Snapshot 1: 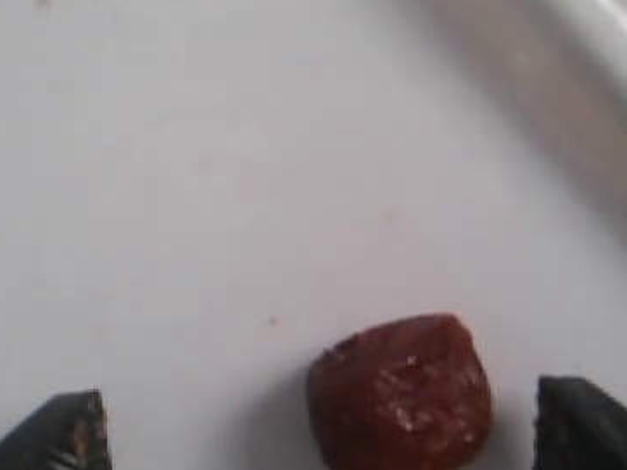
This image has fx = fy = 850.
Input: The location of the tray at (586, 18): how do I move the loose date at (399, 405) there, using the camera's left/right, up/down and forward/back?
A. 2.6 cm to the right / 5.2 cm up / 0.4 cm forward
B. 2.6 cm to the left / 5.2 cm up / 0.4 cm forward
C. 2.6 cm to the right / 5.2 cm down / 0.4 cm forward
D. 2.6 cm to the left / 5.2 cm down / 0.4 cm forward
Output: A
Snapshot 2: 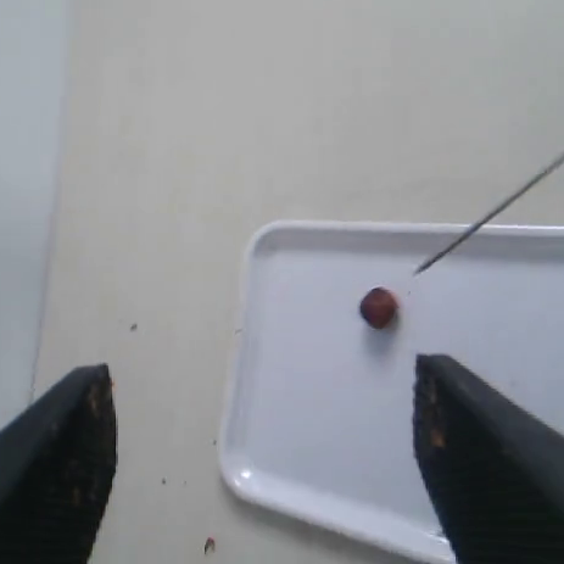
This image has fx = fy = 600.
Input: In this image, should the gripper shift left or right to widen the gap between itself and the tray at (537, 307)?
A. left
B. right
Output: A
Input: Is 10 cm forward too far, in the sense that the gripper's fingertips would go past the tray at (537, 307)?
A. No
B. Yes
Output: A
